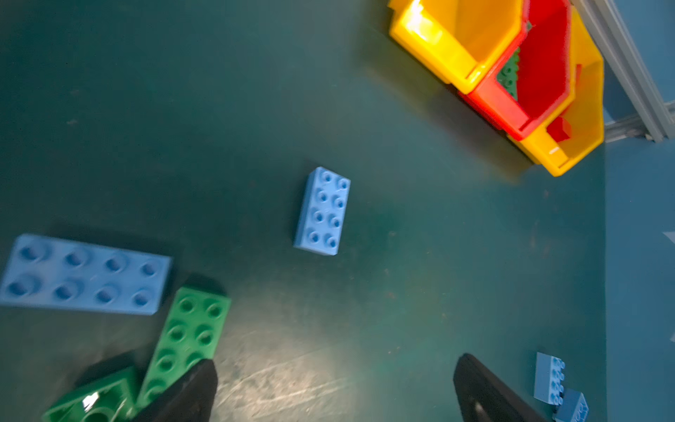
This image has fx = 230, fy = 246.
The gripper lines up with the green brick at (195, 320) by moving to the left.
Which way the green brick at (195, 320) moves to reach the light blue lego at (64, 274), left or right in the image: left.
